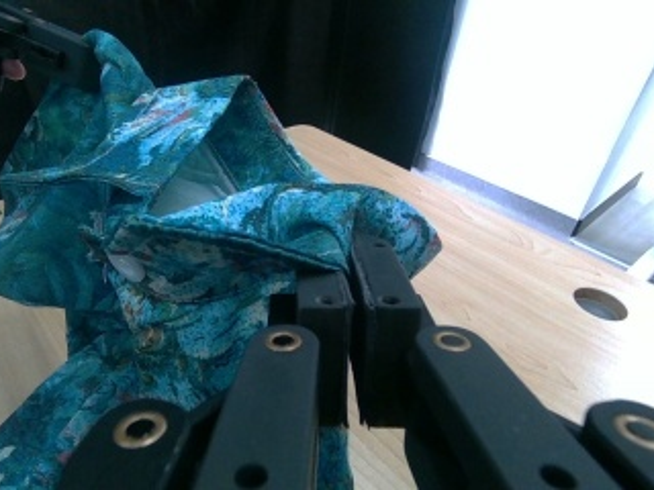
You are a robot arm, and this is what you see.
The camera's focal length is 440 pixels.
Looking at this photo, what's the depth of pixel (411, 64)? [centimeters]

The depth is 165.8 cm.

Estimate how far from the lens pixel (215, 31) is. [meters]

Depth: 1.338 m.

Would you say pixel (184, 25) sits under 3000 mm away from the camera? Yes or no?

Yes.

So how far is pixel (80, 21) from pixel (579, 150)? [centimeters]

166.6 cm

